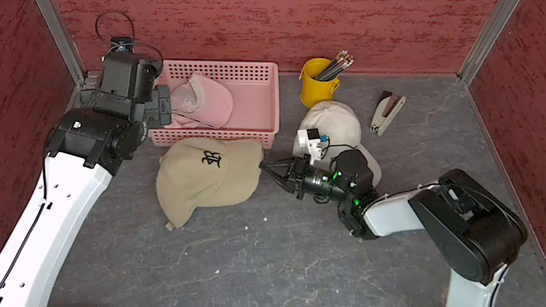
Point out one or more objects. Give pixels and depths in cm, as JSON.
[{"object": "pink cloth in basket", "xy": [200, 102], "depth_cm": 113.5}, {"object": "yellow pencil cup", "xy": [315, 91], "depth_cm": 110.1}, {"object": "beige stapler", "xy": [387, 108], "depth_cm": 112.7}]
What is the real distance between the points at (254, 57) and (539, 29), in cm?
72.3
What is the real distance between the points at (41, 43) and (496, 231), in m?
1.081
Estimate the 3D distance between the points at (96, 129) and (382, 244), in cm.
69.9
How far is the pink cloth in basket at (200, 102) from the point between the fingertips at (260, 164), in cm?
34.7
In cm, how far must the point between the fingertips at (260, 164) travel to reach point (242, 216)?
15.9
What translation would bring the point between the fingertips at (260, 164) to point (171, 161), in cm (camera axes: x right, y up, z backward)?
-19.4, 0.4, -1.7
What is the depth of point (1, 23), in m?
0.892
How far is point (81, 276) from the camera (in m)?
0.855
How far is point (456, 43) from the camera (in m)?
1.183
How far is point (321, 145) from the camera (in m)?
0.868
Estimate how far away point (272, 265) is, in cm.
87.4
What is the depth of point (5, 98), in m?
0.909
